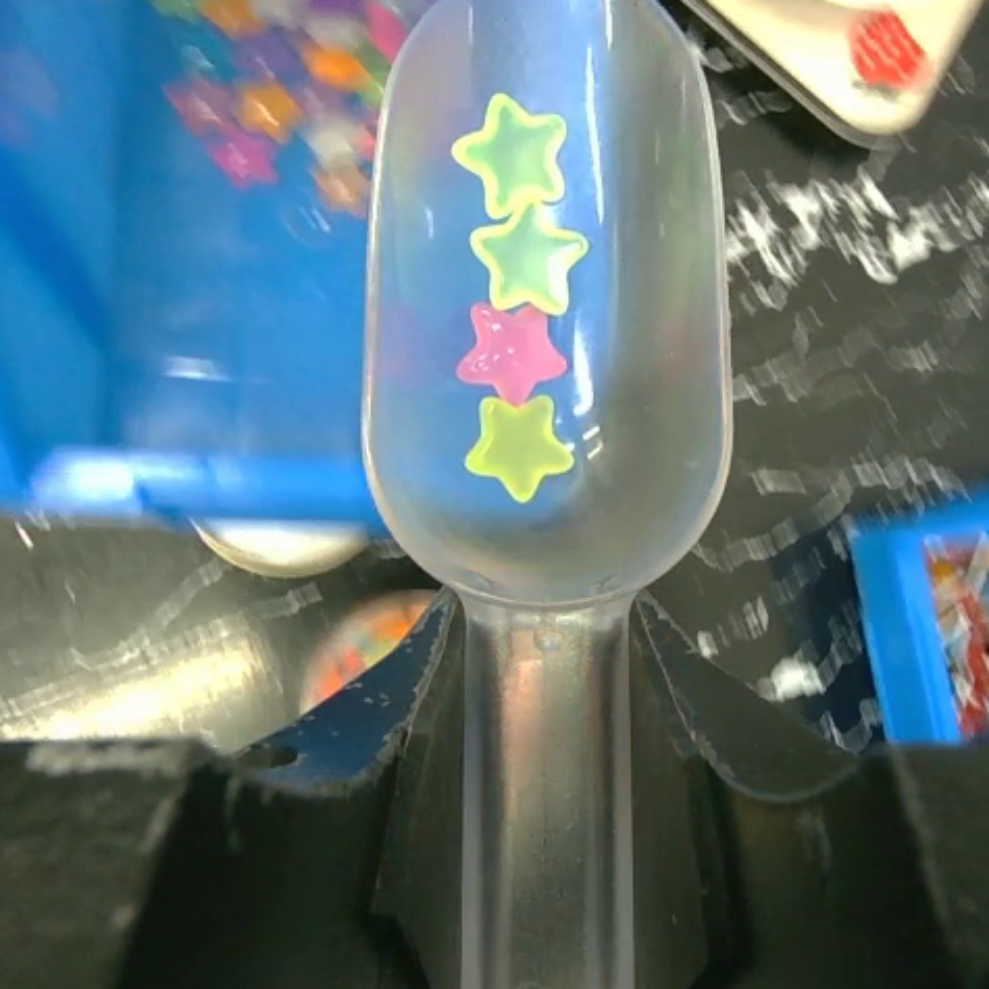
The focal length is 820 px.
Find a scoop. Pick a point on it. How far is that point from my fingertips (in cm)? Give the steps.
Where the fingertips would meet: at (548, 604), depth ~ 14.9 cm
Scoop: at (546, 344), depth ~ 12.7 cm
Forward = object depth - fingertip depth = 12.7 - 14.9 = -2.2 cm
Right of the fingertips ~ 0.0 cm
Down from the fingertips ~ -4.3 cm
Straight-line distance = sqrt(forward**2 + right**2 + down**2) = sqrt((-2.2)**2 + 0.0**2 + (-4.3)**2) = 4.8 cm
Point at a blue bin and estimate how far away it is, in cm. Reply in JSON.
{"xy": [130, 327], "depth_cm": 26.4}
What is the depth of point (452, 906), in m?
0.106
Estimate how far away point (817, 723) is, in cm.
41.2
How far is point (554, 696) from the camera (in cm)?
12.6
